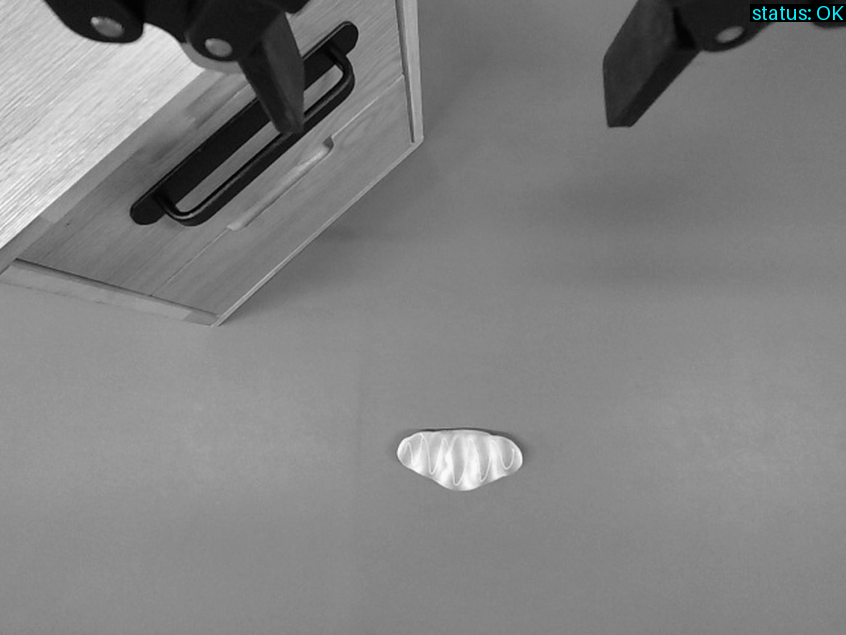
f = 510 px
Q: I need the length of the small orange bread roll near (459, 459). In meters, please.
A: 0.132 m
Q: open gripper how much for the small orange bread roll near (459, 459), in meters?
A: 0.062 m
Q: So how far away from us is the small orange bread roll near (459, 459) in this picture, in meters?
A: 0.538 m
